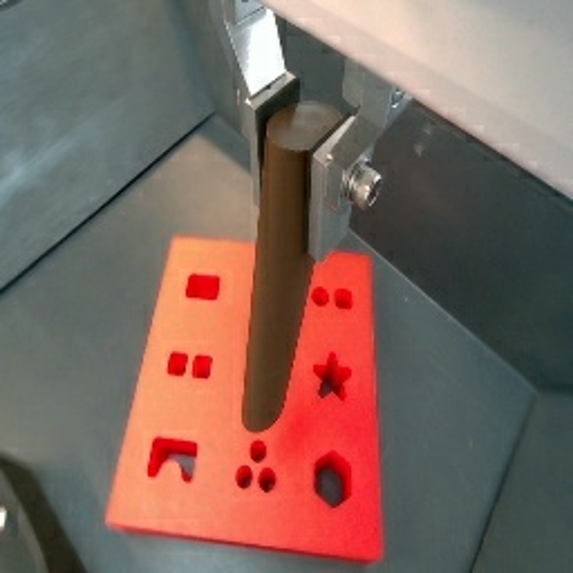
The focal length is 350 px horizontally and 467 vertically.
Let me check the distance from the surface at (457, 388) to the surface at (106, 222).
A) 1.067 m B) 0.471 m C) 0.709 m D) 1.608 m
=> B)
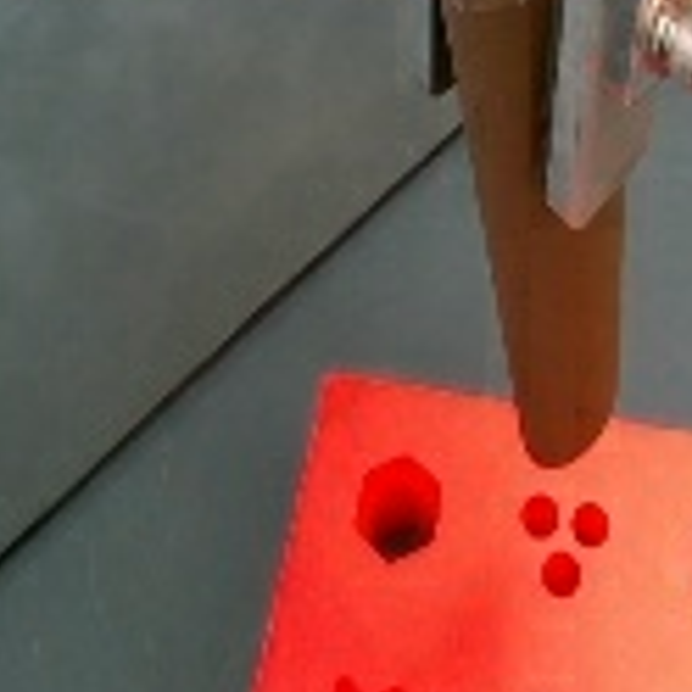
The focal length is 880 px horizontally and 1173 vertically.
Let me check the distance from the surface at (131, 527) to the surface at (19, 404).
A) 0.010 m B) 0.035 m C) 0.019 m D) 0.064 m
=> D)
